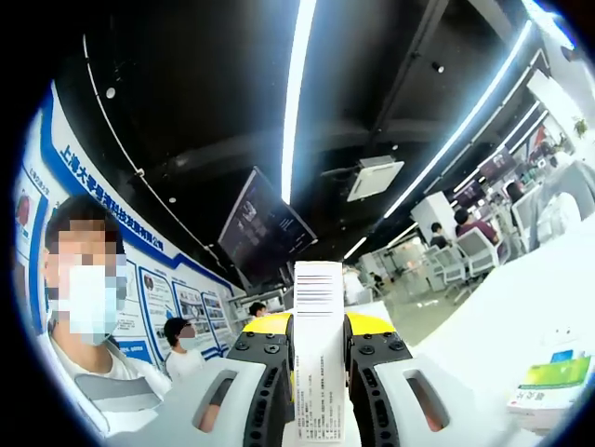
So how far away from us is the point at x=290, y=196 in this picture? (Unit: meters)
3.263 meters.

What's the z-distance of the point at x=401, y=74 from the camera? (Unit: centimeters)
Its depth is about 172.2 centimeters.

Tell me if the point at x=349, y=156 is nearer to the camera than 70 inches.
no

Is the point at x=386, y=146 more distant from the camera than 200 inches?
no

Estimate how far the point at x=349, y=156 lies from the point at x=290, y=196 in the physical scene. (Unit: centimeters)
Best guess: 115.6 centimeters.

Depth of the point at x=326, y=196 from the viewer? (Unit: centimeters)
367.2 centimeters, roughly.

